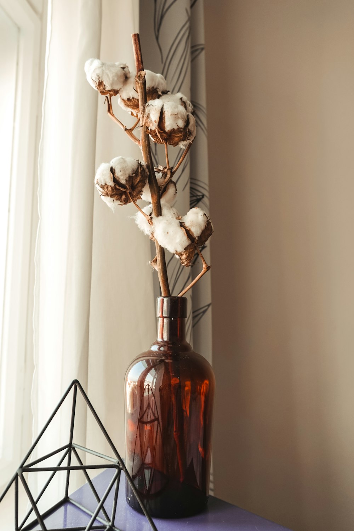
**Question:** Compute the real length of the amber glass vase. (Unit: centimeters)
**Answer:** 24.9

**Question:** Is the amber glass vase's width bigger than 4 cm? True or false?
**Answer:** True

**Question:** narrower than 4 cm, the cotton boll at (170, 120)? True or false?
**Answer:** False

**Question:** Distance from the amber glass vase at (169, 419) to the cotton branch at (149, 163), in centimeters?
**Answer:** 29.9

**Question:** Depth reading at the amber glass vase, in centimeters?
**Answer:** 57.7

